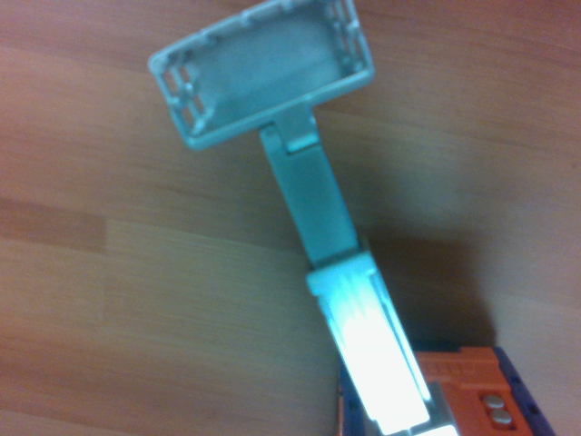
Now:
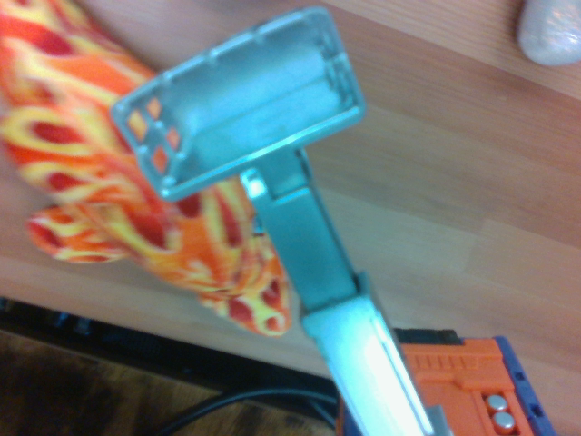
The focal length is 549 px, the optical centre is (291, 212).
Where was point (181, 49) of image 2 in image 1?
out of view
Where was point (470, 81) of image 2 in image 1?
out of view
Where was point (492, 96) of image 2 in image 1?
out of view
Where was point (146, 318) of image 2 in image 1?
out of view
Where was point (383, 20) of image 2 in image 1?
out of view
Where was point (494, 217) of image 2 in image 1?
[186, 228]
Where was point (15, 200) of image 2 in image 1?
out of view
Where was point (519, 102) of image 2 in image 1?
out of view
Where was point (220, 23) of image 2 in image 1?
out of view
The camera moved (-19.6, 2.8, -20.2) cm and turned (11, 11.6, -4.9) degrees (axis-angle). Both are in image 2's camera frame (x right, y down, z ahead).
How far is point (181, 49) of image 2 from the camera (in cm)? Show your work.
Match in image 1: out of view, so can't triangulate
Depth by eye: about 29.9 cm
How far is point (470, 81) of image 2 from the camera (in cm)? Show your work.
Match in image 1: out of view, so can't triangulate
Depth by eye: about 32.0 cm
